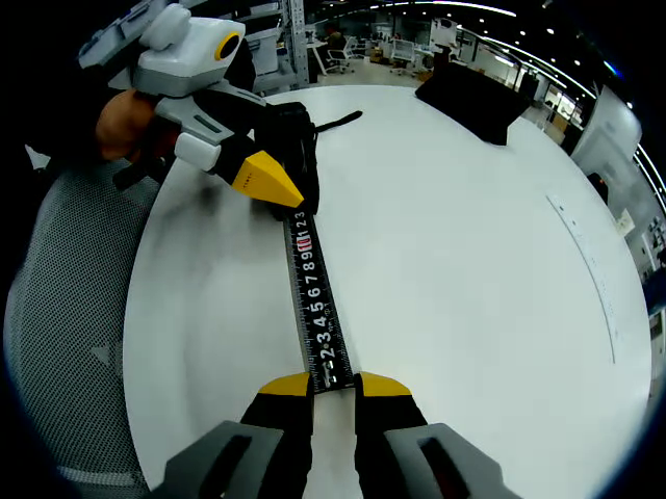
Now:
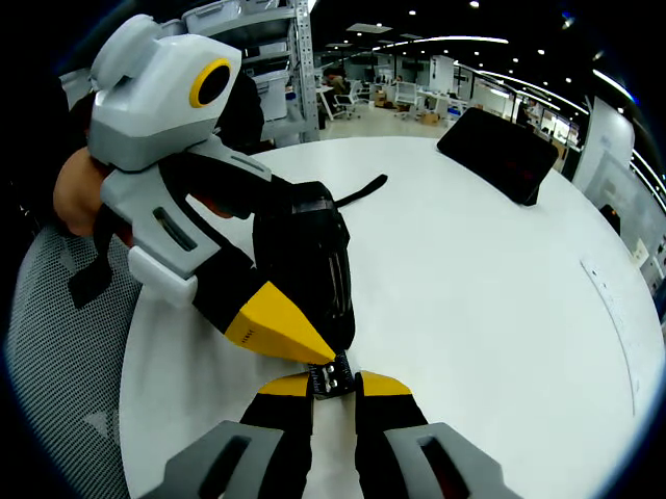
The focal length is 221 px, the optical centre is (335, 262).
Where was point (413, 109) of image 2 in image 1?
[410, 66]
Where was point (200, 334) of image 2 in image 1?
[203, 226]
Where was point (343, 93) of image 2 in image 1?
[338, 48]
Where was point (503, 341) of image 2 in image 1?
[452, 227]
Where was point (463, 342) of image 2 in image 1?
[414, 221]
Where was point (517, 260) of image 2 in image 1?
[474, 177]
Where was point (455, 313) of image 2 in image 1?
[408, 201]
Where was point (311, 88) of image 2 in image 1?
[302, 44]
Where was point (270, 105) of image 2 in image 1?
[261, 60]
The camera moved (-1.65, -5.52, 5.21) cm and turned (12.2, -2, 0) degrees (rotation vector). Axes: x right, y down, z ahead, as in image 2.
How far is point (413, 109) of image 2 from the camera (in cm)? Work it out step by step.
Match in image 1: (410, 66)
Lens distortion: too large to triangulate
Depth by eye ~ 325.2 cm
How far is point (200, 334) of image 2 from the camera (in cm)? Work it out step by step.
Match in image 1: (203, 226)
Lens distortion: too large to triangulate
Depth by eye ~ 15.4 cm
